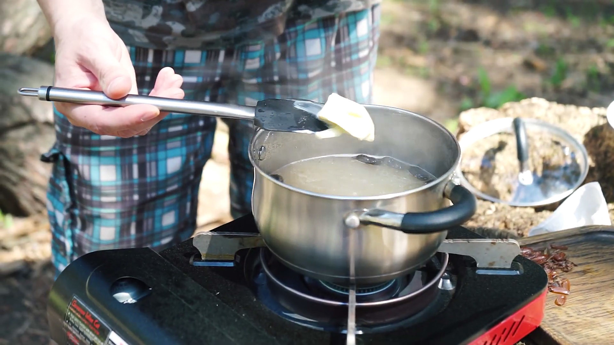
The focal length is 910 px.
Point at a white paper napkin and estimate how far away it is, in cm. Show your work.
Pixel: (577, 211)
Endpoints: (529, 234), (605, 198)
Size in pixels = sqrt((605 - 529)**2 + (234 - 198)**2) = 84 px
Physical size ~ 9.0 cm
Depth = focal length * physical size / size in pixels = 910 * 9.0 / 84 = 97.5 cm
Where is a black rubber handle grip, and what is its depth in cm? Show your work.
Pixel: (442, 215)
Endpoints: (401, 231), (476, 199)
Size in pixels = sqrt((476 - 401)**2 + (231 - 199)**2) = 82 px
Physical size ~ 6.0 cm
Depth = focal length * physical size / size in pixels = 910 * 6.0 / 82 = 66.6 cm
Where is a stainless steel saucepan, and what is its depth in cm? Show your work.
Pixel: (360, 219)
Endpoints: (255, 218), (465, 188)
Size in pixels = sqrt((465 - 255)**2 + (218 - 188)**2) = 212 px
Physical size ~ 16.5 cm
Depth = focal length * physical size / size in pixels = 910 * 16.5 / 212 = 70.8 cm
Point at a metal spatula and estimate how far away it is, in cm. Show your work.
Pixel: (260, 113)
Endpoints: (19, 91), (326, 125)
Size in pixels = sqrt((326 - 19)**2 + (125 - 91)**2) = 309 px
Physical size ~ 26.3 cm
Depth = focal length * physical size / size in pixels = 910 * 26.3 / 309 = 77.5 cm
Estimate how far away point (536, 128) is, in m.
1.12
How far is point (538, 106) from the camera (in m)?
1.20
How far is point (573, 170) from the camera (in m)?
1.08
